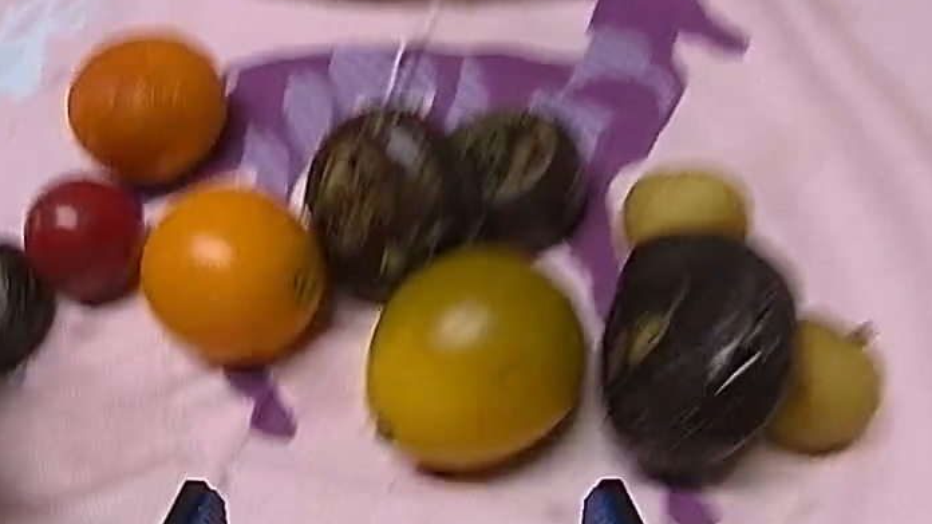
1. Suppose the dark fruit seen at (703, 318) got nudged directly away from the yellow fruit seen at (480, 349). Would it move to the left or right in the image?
right
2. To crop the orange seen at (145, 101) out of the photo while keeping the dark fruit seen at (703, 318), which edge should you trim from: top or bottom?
top
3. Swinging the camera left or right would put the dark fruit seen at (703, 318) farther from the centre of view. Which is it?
left
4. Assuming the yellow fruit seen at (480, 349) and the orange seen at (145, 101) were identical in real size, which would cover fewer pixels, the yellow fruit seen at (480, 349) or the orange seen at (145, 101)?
the orange
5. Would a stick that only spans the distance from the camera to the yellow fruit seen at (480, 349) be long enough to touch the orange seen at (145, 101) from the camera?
no
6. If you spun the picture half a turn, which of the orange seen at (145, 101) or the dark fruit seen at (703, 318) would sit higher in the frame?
the dark fruit
